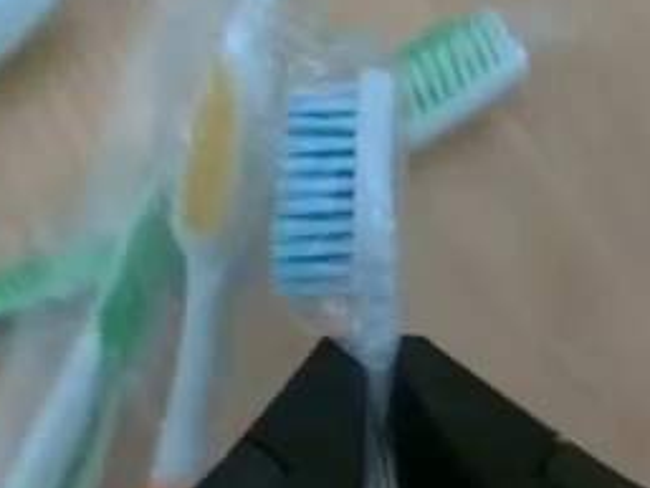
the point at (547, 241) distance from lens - 15.3 cm
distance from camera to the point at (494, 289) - 15.0 cm
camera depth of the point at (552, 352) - 14.8 cm
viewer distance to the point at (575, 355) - 14.8 cm
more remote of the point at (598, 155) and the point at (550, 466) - the point at (598, 155)
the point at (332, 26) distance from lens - 16.2 cm
